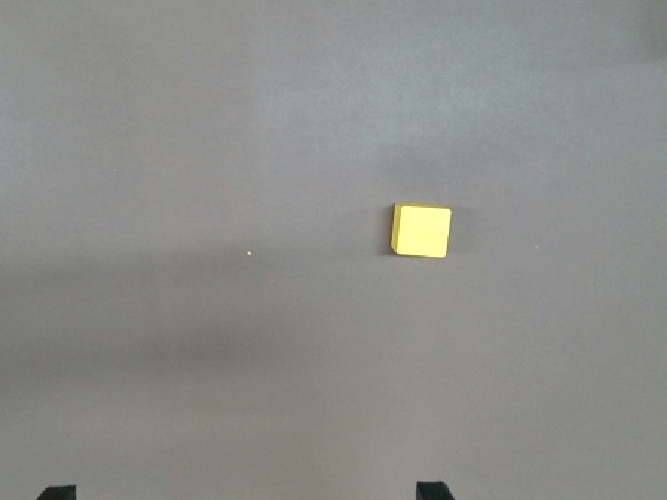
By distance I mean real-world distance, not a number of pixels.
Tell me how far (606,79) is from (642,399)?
35.4 centimetres

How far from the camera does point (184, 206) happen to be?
626 mm

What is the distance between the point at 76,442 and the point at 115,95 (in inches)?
16.26

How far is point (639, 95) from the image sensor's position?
2.028 ft

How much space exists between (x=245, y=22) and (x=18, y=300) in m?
0.403

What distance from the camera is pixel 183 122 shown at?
61.3cm

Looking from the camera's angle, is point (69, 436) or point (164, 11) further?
point (69, 436)

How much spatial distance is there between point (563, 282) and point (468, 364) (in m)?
0.136

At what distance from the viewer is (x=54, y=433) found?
0.662m

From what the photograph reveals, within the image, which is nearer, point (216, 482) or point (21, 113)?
point (21, 113)

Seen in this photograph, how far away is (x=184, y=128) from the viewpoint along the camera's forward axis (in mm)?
613

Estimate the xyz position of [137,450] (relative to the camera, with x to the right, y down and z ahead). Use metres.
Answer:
(-0.238, 0.244, 0.667)

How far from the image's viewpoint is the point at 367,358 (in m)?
0.655

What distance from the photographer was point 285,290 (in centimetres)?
64.2

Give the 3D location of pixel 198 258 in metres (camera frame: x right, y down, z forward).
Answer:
(-0.152, 0.010, 0.634)

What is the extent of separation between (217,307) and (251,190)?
0.138 metres

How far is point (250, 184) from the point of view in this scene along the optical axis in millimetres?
624

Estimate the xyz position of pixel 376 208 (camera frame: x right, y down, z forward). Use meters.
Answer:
(0.045, -0.044, 0.631)

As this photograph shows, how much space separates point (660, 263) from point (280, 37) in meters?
0.470

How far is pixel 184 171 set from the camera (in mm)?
620

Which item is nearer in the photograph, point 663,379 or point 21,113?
point 21,113
